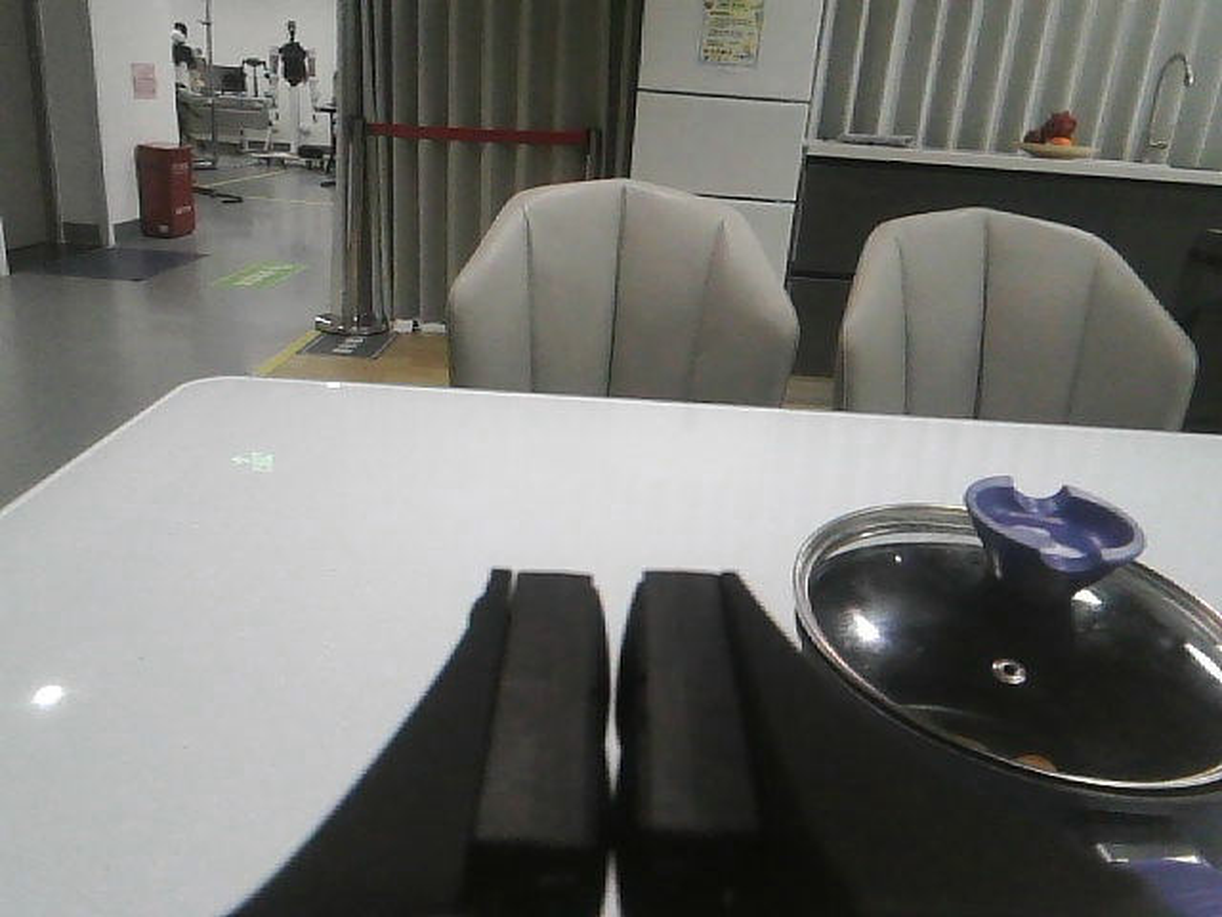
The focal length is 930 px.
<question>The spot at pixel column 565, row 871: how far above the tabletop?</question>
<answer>215 millimeters</answer>
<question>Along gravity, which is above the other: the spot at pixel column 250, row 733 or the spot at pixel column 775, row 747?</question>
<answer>the spot at pixel column 775, row 747</answer>
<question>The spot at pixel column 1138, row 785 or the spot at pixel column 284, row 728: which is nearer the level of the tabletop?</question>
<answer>the spot at pixel column 284, row 728</answer>
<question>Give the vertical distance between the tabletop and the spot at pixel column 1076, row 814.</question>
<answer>83 millimeters</answer>
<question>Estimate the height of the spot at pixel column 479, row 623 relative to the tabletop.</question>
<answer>215 millimeters</answer>
